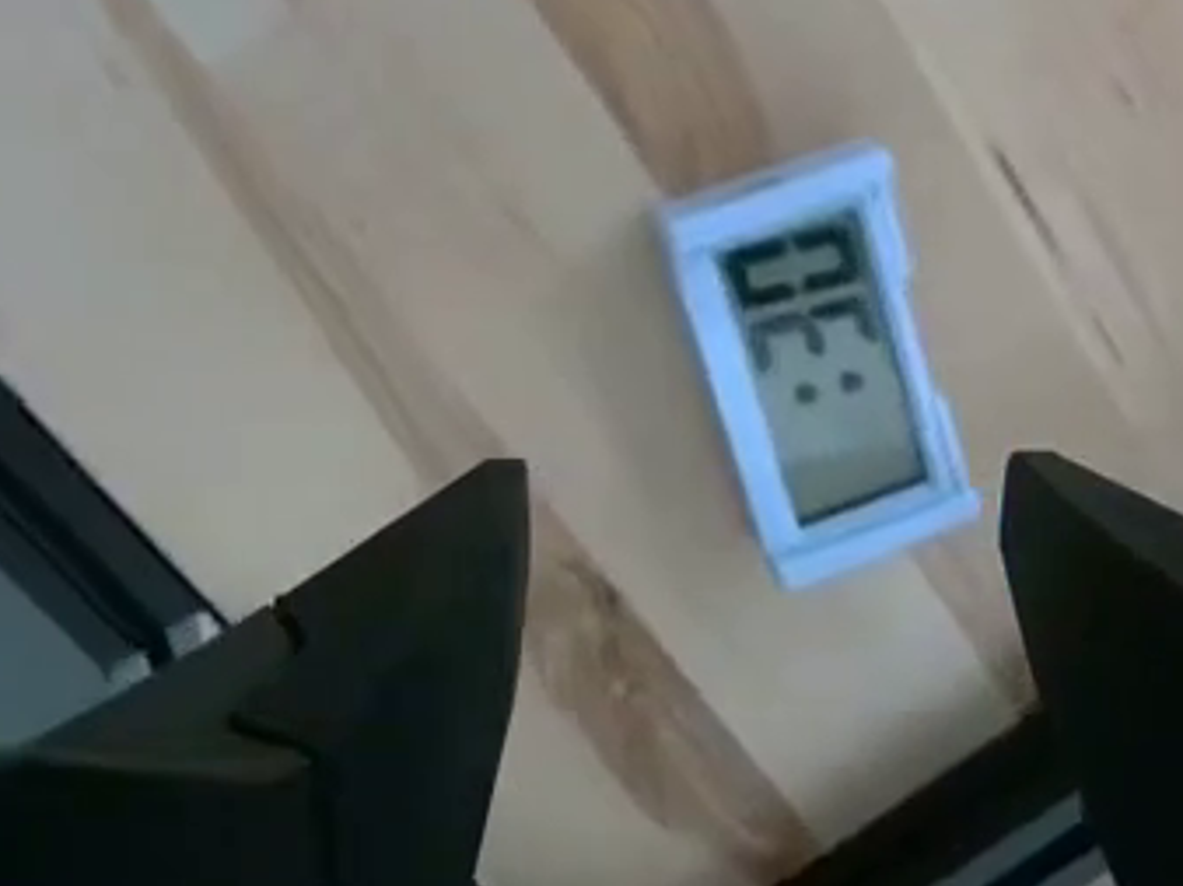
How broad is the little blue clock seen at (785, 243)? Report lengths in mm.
~33 millimeters
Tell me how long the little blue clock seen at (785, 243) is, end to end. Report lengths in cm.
~6.2 centimeters
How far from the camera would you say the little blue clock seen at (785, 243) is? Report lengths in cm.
~16.9 centimeters
